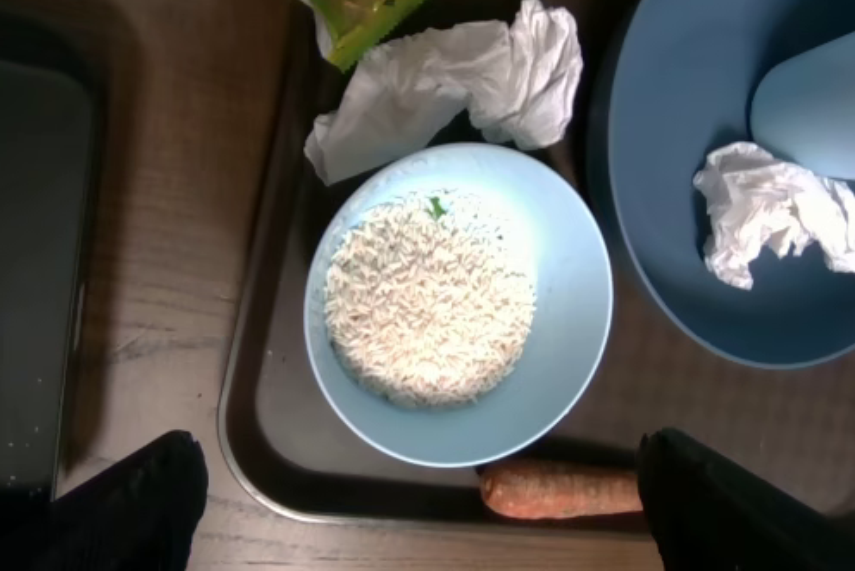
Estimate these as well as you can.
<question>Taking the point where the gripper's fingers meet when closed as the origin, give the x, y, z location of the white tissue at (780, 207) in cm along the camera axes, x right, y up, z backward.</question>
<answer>(16.5, 5.8, -15.7)</answer>
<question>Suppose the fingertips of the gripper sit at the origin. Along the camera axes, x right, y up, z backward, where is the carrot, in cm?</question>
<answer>(5.3, -6.8, -15.2)</answer>
